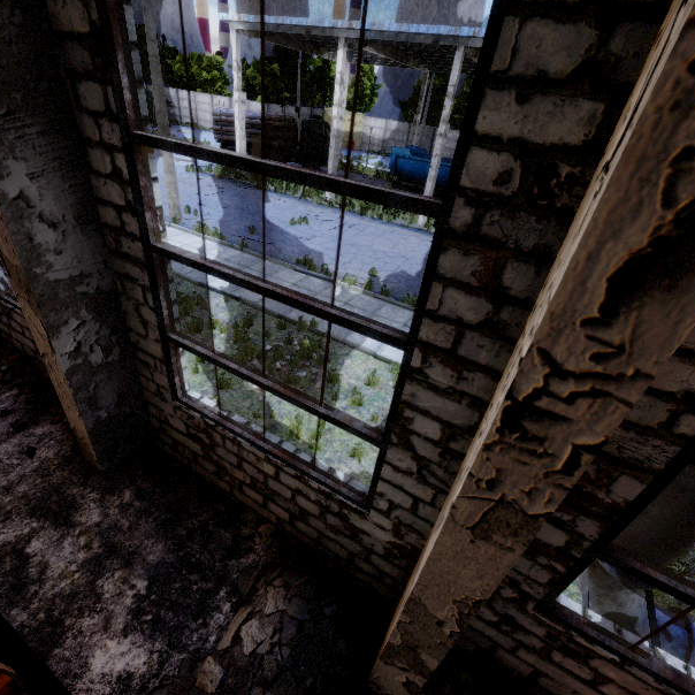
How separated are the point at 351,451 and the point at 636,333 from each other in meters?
5.66

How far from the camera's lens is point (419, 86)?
42492mm

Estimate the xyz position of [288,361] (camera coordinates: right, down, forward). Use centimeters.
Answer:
(-141, 34, 872)

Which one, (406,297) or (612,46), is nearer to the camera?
(612,46)

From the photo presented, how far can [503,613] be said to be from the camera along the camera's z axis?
348 cm

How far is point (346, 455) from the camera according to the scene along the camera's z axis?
667 cm

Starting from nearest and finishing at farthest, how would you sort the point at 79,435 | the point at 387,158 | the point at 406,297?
1. the point at 79,435
2. the point at 406,297
3. the point at 387,158

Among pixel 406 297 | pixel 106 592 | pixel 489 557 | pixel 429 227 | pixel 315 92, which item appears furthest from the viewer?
pixel 315 92

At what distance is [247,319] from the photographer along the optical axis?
373 inches

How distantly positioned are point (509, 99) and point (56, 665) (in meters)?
6.00

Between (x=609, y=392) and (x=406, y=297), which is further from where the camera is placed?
(x=406, y=297)

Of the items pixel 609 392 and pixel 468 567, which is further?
pixel 468 567

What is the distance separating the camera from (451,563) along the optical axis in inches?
88.8

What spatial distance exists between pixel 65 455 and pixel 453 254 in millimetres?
6072

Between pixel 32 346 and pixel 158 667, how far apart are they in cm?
560

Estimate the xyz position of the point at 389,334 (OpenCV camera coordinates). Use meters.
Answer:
(0.31, -0.10, 2.73)

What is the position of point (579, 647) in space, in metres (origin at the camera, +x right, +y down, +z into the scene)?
(1.99, 2.57, 3.19)

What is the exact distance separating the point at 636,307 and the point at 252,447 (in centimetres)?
398

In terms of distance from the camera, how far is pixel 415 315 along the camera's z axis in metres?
2.55

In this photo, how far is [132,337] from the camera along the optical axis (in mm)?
4560

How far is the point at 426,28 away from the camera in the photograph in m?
15.8

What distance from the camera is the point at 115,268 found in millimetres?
4055

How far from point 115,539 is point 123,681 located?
1490 mm
